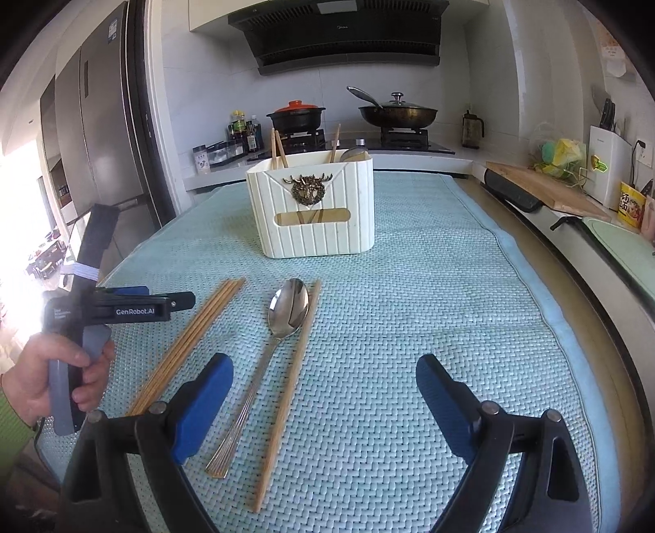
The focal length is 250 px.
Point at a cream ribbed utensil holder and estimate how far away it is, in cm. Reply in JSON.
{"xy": [315, 221], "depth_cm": 30.9}
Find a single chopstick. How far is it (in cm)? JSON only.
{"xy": [294, 370], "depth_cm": 19.6}
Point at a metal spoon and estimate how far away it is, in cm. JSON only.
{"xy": [283, 324], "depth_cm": 22.9}
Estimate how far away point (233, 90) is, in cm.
100.3
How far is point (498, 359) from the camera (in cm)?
17.6
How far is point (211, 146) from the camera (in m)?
0.831
